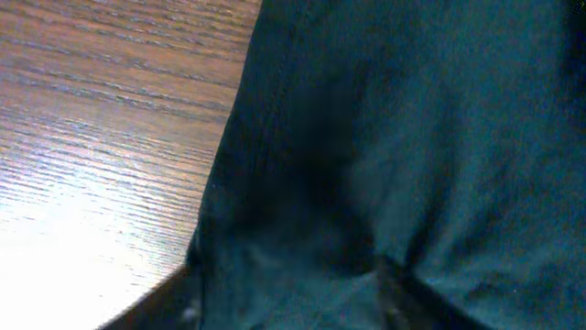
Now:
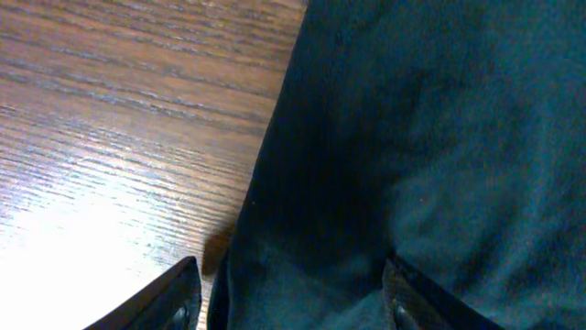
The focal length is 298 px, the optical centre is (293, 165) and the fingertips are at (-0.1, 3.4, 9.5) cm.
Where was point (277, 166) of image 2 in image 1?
[240, 151]
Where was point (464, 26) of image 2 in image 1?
[402, 21]
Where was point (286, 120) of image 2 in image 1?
[245, 109]
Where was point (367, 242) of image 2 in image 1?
[328, 220]
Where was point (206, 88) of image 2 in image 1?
[170, 79]
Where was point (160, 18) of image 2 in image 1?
[122, 11]
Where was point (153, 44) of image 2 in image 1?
[116, 37]
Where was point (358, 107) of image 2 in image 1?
[311, 96]
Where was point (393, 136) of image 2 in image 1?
[343, 123]
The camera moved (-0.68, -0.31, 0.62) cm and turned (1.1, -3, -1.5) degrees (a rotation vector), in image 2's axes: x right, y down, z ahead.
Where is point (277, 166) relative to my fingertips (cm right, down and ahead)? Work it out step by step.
In image 1: (240, 151)
Lens distortion: small
Corrected for the turn = (240, 151) rotated by (-1.1, 3, 1.5) degrees = (256, 156)
Parallax in x = 256 - 277 = -21 px
Pixels from centre = 256 - 293 = -37 px
Depth = (focal length * move right - pixels from centre * move ahead) / parallax = (298 * (-0.68) - (-37) * 0.62) / (-21) = (-202.64 - (-22.94)) / (-21) = -179.7 / (-21) = 8.6 cm
Right of the camera = (x - centre x) * depth / focal length = (277 - 293) * 8.6 / 298 = -0.5 cm
Down from the camera = (y - centre y) * depth / focal length = (166 - 165) * 8.6 / 298 = 0.0 cm
Offset = (right, down, depth) - fingertips = (-0.5, 0.0, 8.6) - (-0.1, 3.4, 9.5) = (-0.4, -3.4, -0.9) cm
Would the fingertips close on that exact spot? no
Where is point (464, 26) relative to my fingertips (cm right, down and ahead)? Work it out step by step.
In image 1: (402, 21)
Lens distortion: small
Corrected for the turn = (402, 21) rotated by (-1.1, 3, 1.5) degrees = (423, 28)
Parallax in x = 423 - 464 = -41 px
Pixels from centre = 423 - 293 = 130 px
Depth = (focal length * move right - pixels from centre * move ahead) / parallax = (298 * (-0.68) - 130 * 0.62) / (-41) = (-202.64 - 80.6) / (-41) = -283.24 / (-41) = 6.9 cm
Right of the camera = (x - centre x) * depth / focal length = (464 - 293) * 6.9 / 298 = 4.0 cm
Down from the camera = (y - centre y) * depth / focal length = (26 - 165) * 6.9 / 298 = -3.2 cm
Offset = (right, down, depth) - fingertips = (4.0, -3.2, 6.9) - (-0.1, 3.4, 9.5) = (4.1, -6.6, -2.6) cm
Would the fingertips close on that exact spot? no
